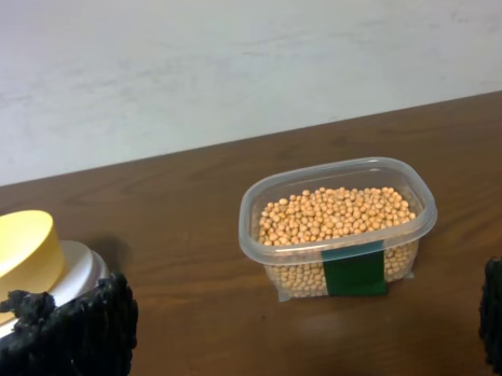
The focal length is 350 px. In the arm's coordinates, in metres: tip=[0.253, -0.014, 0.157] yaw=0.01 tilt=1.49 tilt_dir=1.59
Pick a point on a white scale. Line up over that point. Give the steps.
White scale: pixel (84, 264)
Spot straight below the gripper: below the picture
Error right in the picture ≈ -0.232 m
Error up in the picture ≈ 0.186 m
Picture right, in the arm's axes = (cos(yaw), sin(yaw)) = (cos(0.01), sin(0.01)) = (1.000, 0.010)
Picture up, in the arm's axes = (-sin(yaw), cos(yaw)) = (-0.010, 1.000)
Move = error right × picture right + error up × picture up = -0.232 × (1.000, 0.010) + 0.186 × (-0.010, 1.000) = (-0.234, 0.184) m
Target = tip + move = (0.253, -0.014) + (-0.234, 0.184) = (0.019, 0.170) m
Distance to move = √((-0.234)² + 0.184²) = 0.298 m
Lined up before the move (within 0.02 m)? 0.298 ≥ 0.02, so no
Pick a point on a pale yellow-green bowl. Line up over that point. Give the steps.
Pale yellow-green bowl: pixel (29, 261)
Spot straight below the gripper: below the picture
Error right in the picture ≈ -0.236 m
Error up in the picture ≈ 0.146 m
Picture right, in the arm's axes = (cos(yaw), sin(yaw)) = (cos(0.01), sin(0.01)) = (1.000, 0.010)
Picture up, in the arm's axes = (-sin(yaw), cos(yaw)) = (-0.010, 1.000)
Move = error right × picture right + error up × picture up = -0.236 × (1.000, 0.010) + 0.146 × (-0.010, 1.000) = (-0.237, 0.144) m
Target = tip + move = (0.253, -0.014) + (-0.237, 0.144) = (0.016, 0.130) m
Distance to move = √((-0.237)² + 0.144²) = 0.277 m
Lined up before the move (within 0.02 m)? 0.277 ≥ 0.02, so no
